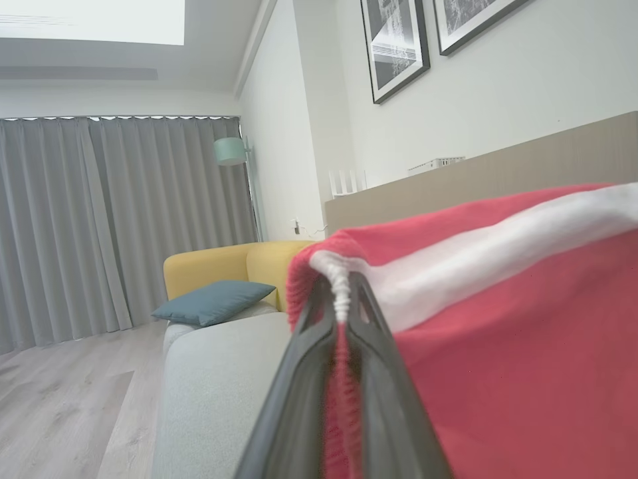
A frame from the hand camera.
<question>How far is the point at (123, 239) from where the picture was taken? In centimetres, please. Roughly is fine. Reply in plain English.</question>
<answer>The distance between the lens and the point at (123, 239) is 331 cm.</answer>
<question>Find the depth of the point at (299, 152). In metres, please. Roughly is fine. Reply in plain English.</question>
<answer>From the viewpoint of this photo, the point at (299, 152) is 2.19 m away.</answer>
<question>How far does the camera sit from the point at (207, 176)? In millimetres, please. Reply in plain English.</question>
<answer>The point at (207, 176) sits 3645 mm from the camera.</answer>
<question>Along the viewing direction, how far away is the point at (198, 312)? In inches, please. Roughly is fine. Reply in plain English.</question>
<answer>The distance from the camera to the point at (198, 312) is 62 in.</answer>
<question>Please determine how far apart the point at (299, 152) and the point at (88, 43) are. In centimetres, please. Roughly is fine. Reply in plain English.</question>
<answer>The segment joining the point at (299, 152) and the point at (88, 43) has a length of 199 cm.</answer>
